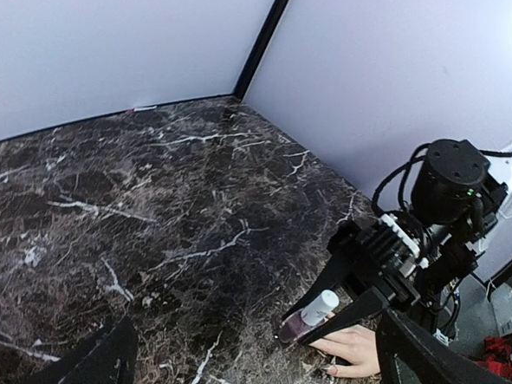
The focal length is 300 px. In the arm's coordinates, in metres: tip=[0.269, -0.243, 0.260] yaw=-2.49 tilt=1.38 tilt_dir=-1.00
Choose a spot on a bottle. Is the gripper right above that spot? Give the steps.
Bottle: pixel (305, 319)
Spot straight below the gripper: below the picture
Error right in the picture ≈ 0.081 m
Error up in the picture ≈ 0.063 m
Picture right, in the arm's axes = (cos(yaw), sin(yaw)) = (cos(-2.49), sin(-2.49)) = (-0.795, -0.606)
Picture up, in the arm's axes = (-sin(yaw), cos(yaw)) = (0.606, -0.795)
Move = error right × picture right + error up × picture up = 0.081 × (-0.795, -0.606) + 0.063 × (0.606, -0.795) = (-0.026, -0.099) m
Target = tip + move = (0.269, -0.243) + (-0.026, -0.099) = (0.243, -0.342) m
Length of the move = √((-0.026)² + (-0.099)²) = 0.102 m
Lined up (within 0.02 m)? 0.102 ≥ 0.02, so no
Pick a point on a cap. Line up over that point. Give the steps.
Cap: pixel (326, 302)
Spot straight below the gripper: below the picture
Error right in the picture ≈ 0.083 m
Error up in the picture ≈ 0.065 m
Picture right, in the arm's axes = (cos(yaw), sin(yaw)) = (cos(-2.49), sin(-2.49)) = (-0.795, -0.606)
Picture up, in the arm's axes = (-sin(yaw), cos(yaw)) = (0.606, -0.795)
Move = error right × picture right + error up × picture up = 0.083 × (-0.795, -0.606) + 0.065 × (0.606, -0.795) = (-0.027, -0.102) m
Target = tip + move = (0.269, -0.243) + (-0.027, -0.102) = (0.242, -0.345) m
Length of the move = √((-0.027)² + (-0.102)²) = 0.106 m
Lined up before moving (within 0.02 m)? 0.106 ≥ 0.02, so no
